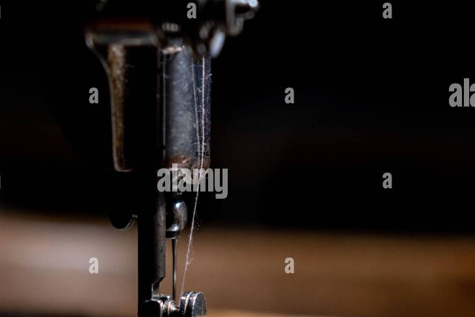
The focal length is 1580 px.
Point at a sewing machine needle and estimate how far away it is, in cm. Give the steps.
Position in the image: (174, 266)
Edges: (174, 237), (175, 299)
Size in the image = √((175 − 174)² + (299 − 237)²) = 62 px
Real size ≈ 1.9 cm
Depth = focal length × real size ÷ size in the image = 1580 × 1.9 ÷ 62 = 48.4 cm
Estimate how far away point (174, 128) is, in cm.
45.5
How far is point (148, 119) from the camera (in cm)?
45.2
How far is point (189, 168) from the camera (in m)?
0.47
